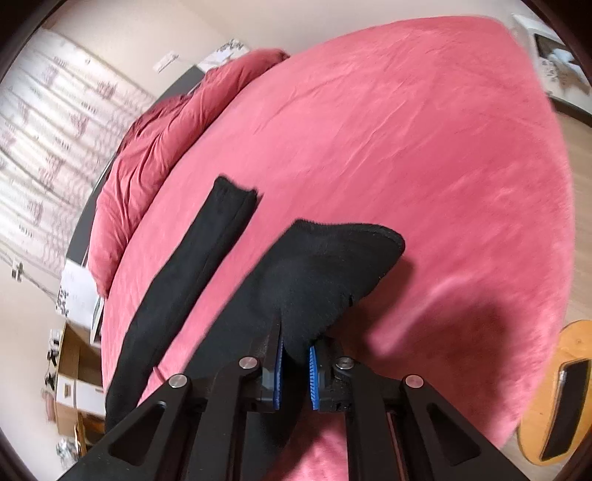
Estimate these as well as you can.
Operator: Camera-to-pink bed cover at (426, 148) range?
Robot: about 16.7 cm
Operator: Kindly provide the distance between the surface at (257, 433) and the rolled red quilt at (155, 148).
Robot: about 115.1 cm
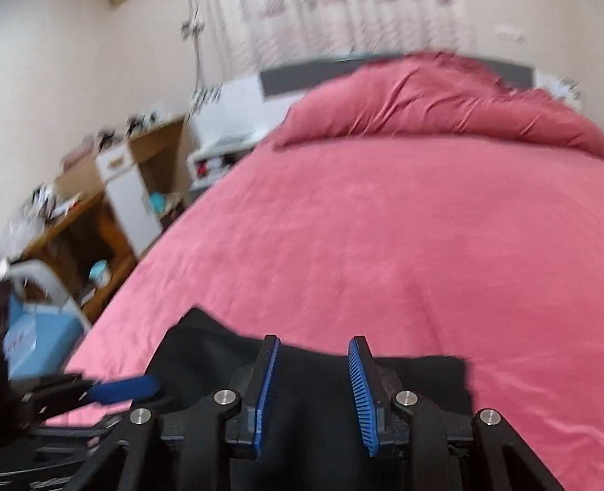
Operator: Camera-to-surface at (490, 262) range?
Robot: about 31.3 cm
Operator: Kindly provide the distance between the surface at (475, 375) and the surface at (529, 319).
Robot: about 10.3 cm
